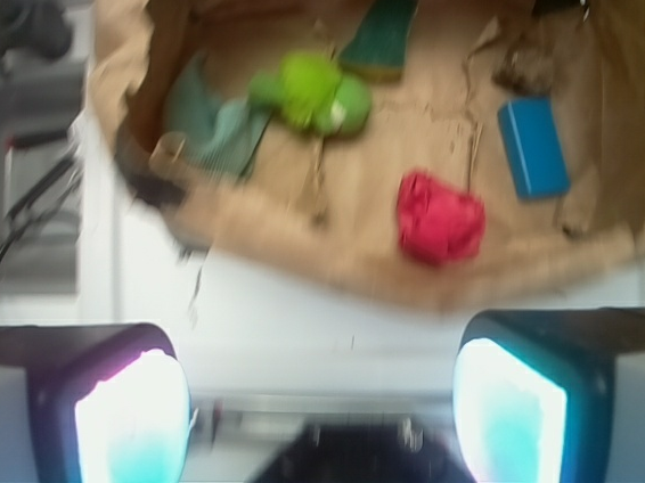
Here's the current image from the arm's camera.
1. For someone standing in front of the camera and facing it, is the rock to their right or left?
Left
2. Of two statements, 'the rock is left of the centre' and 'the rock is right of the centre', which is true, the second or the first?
The second
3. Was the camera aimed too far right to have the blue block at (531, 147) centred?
No
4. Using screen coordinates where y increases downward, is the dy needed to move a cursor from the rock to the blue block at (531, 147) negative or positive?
Positive
